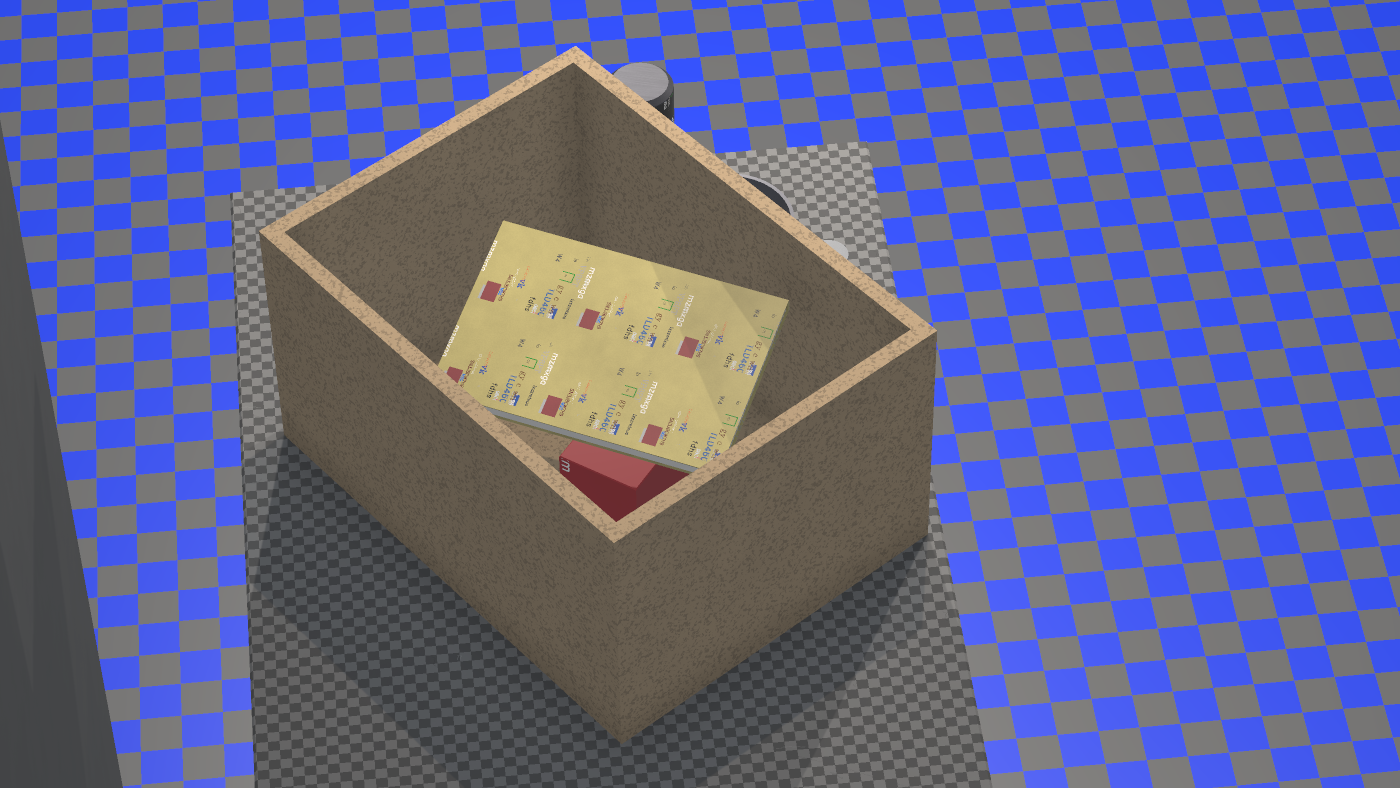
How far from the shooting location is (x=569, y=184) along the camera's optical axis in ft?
10.53

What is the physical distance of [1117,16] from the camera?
4782mm

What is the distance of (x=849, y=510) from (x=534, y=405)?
9.45 inches

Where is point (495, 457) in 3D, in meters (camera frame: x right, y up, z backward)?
(-0.142, -0.044, -2.879)

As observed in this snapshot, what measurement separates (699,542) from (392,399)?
0.853 feet

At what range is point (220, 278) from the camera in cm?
450.7

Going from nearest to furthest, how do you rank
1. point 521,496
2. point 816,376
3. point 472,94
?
1. point 521,496
2. point 816,376
3. point 472,94

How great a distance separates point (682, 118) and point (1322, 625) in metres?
0.99

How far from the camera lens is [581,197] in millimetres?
3226

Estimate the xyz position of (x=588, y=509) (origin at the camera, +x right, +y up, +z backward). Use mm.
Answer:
(-76, -79, -2818)

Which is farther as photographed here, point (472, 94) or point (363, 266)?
point (472, 94)

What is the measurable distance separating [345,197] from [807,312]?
0.35 meters

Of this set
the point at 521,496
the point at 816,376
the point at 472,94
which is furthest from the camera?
the point at 472,94

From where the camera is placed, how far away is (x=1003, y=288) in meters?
4.49

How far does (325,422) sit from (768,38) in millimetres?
1765

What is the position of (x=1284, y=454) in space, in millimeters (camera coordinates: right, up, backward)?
(610, -63, -4316)

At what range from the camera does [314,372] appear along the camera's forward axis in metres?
3.06

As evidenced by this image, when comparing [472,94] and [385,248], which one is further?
[472,94]

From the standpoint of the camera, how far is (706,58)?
4.74 m

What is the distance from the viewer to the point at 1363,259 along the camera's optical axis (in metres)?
4.51

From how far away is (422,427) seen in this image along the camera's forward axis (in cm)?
295.2

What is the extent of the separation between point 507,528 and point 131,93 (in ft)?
6.26
